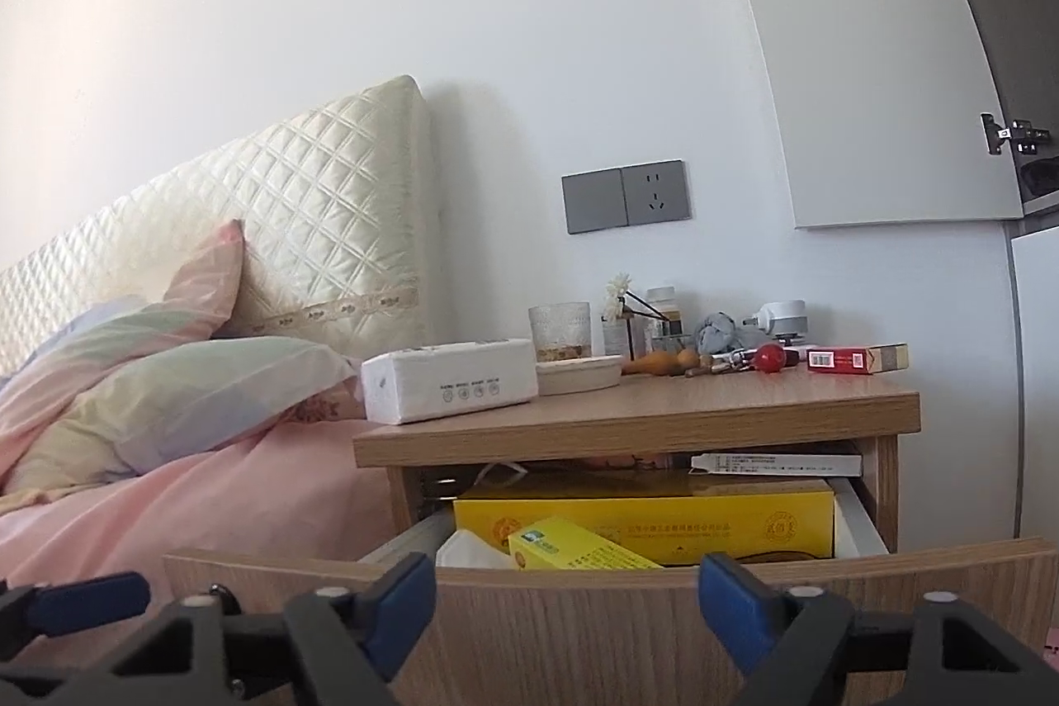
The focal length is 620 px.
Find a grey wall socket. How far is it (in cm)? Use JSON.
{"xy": [635, 194], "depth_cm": 80.4}
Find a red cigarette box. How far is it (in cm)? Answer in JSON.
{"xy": [857, 361], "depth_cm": 46.7}
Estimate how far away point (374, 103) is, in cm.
77.3
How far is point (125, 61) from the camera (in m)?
1.00
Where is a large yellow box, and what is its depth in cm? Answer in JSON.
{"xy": [638, 514], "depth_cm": 41.7}
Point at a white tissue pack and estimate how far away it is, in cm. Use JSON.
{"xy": [448, 386], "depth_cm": 49.8}
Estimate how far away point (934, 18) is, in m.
0.62
